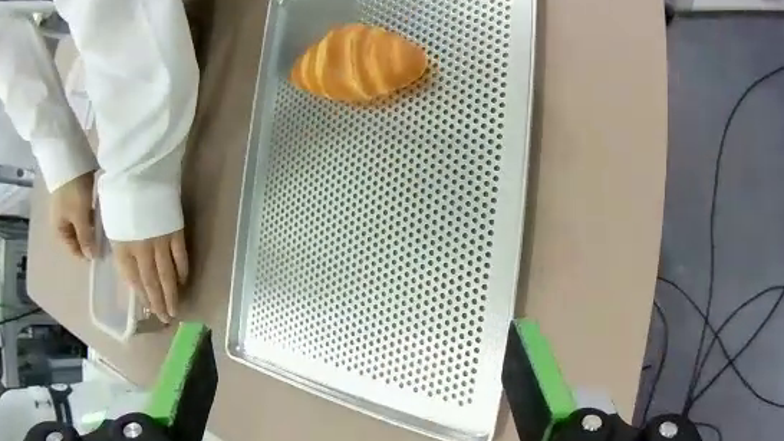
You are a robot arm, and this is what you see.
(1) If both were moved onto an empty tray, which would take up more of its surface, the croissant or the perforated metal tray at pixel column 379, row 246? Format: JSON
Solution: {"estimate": "the perforated metal tray"}
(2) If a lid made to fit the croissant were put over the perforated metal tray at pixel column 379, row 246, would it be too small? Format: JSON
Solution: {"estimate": "yes"}
